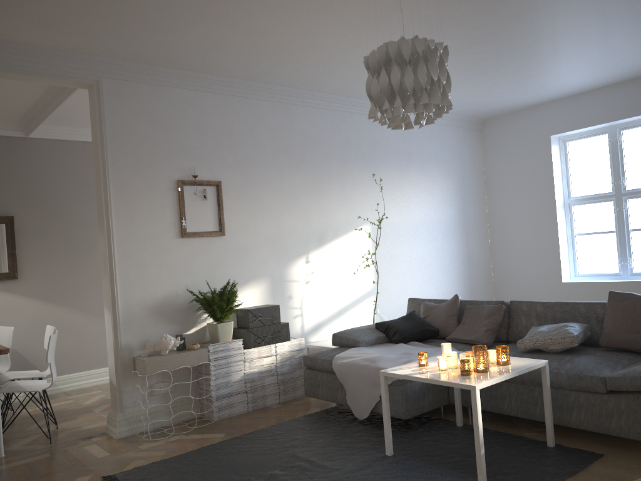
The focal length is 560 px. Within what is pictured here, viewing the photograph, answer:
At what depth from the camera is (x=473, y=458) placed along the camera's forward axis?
3.14 m

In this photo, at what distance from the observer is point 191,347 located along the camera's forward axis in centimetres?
420

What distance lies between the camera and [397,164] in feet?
20.2

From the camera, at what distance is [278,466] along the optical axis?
3242 millimetres

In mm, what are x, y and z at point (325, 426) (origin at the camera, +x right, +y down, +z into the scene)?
(33, 1255, 3925)

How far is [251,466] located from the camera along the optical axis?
3270 millimetres

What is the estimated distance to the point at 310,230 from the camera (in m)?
5.33

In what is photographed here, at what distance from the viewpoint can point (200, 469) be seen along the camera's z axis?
329 cm

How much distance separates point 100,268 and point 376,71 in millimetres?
4782

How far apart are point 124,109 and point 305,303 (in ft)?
7.57

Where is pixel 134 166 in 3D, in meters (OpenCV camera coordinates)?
(-1.43, -0.64, 4.27)

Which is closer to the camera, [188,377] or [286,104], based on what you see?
[188,377]

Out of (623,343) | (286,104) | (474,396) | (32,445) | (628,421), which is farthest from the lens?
(286,104)

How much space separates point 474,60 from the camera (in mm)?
4778

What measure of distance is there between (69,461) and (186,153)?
7.92 ft

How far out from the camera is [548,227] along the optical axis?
6559 mm

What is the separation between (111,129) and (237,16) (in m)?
1.34

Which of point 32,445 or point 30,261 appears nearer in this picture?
point 32,445

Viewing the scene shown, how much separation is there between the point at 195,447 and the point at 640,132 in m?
5.48

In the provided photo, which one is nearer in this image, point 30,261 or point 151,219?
point 151,219

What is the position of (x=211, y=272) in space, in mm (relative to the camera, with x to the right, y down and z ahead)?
(-911, 190, 4630)

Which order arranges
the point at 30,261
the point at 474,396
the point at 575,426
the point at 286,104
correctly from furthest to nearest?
the point at 30,261, the point at 286,104, the point at 575,426, the point at 474,396

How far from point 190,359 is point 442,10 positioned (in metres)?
3.03
